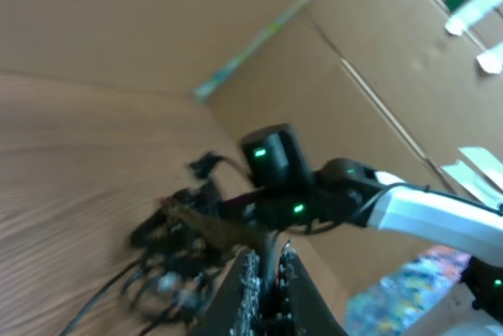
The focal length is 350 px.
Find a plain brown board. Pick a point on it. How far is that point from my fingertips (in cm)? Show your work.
Where the fingertips would meet: at (272, 267), depth ≈ 9.5 cm
Plain brown board: at (379, 18), depth ≈ 101.6 cm
Forward = object depth - fingertip depth = 101.6 - 9.5 = 92.1 cm
Right of the fingertips ≈ 30.7 cm
Down from the fingertips ≈ -40.2 cm
Distance = sqrt(forward^2 + right^2 + down^2) = sqrt(92.1^2 + 30.7^2 + (-40.2)^2) = 105.1 cm
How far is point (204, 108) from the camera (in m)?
1.149
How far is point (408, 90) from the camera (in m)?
1.005
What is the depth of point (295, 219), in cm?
41.3
